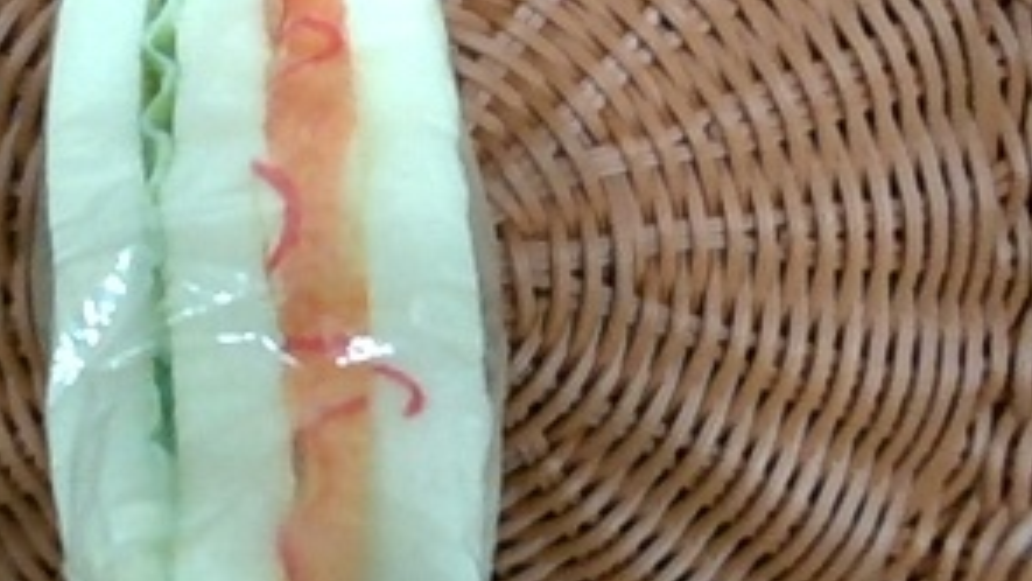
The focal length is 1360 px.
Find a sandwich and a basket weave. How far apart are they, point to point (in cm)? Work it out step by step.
Sandwich: at (271, 400), depth: about 13.4 cm
Basket weave: at (935, 50), depth: about 21.9 cm
Difference across the image: about 11.0 cm
Depth difference = 21.9 - 13.4 = 8.5 cm
Total distance = sqrt(difference across the image^2 + depth difference^2) = sqrt(11.0^2 + 8.5^2) = 13.9 cm
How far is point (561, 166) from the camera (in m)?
0.226
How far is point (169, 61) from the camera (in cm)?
15.0
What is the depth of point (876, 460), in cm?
23.1
